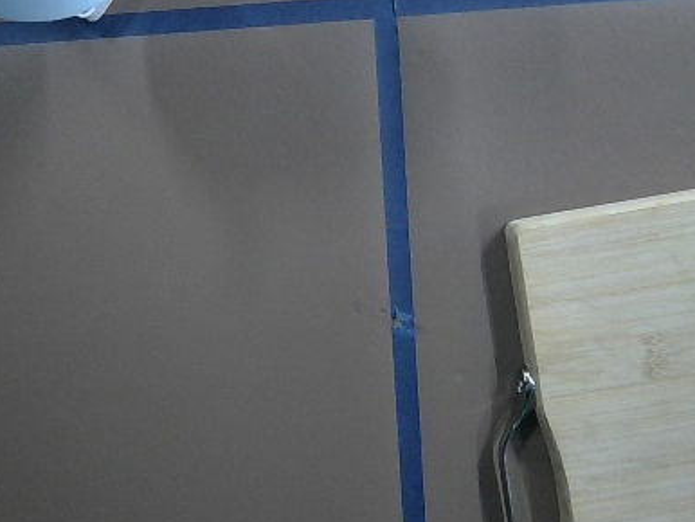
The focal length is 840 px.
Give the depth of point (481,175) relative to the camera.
about 35.5 cm
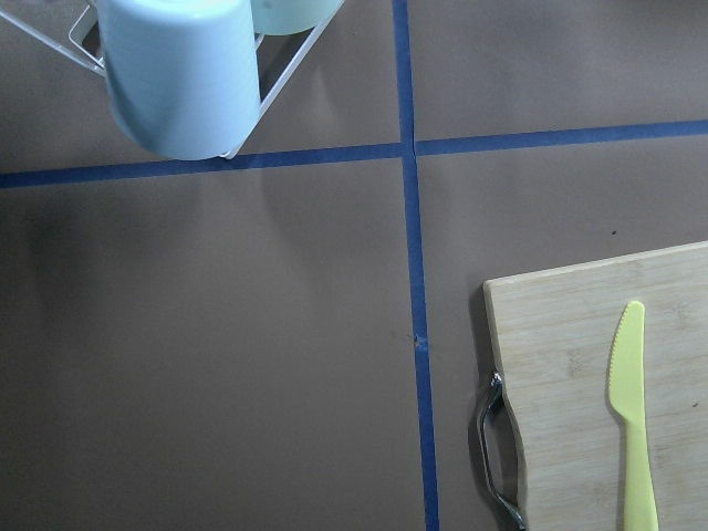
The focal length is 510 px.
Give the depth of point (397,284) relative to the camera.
about 35.5 cm
